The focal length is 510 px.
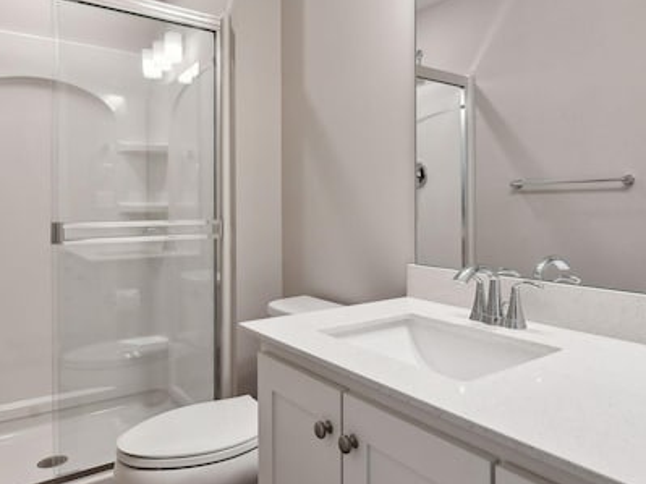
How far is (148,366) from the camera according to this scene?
248 centimetres

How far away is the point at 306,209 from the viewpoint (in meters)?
2.21

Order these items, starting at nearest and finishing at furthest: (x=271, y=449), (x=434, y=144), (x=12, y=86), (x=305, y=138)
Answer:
(x=271, y=449) → (x=434, y=144) → (x=305, y=138) → (x=12, y=86)

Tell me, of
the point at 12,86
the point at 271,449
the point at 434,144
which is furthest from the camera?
the point at 12,86

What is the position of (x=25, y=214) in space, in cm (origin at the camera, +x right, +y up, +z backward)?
(-151, 15, -273)

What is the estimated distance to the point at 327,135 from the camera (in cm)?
205

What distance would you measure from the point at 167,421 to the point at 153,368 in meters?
0.85

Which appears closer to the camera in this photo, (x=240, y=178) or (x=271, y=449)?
(x=271, y=449)

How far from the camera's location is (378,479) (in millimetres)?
888

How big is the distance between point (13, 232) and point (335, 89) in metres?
1.85

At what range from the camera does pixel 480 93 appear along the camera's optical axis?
1.40 meters

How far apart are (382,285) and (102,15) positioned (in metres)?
1.62

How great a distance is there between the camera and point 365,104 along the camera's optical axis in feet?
6.06

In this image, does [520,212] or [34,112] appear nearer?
[520,212]

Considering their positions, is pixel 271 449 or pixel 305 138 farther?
pixel 305 138

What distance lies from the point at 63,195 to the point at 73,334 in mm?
604

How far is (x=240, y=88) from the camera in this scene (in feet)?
7.47

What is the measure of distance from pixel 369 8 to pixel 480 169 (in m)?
0.80

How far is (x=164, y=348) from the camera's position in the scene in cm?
249

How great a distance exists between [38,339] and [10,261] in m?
0.42

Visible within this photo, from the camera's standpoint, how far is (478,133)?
1415 millimetres

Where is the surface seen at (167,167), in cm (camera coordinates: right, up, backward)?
(-70, 34, -235)

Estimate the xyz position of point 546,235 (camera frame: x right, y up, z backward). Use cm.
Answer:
(57, 2, -125)
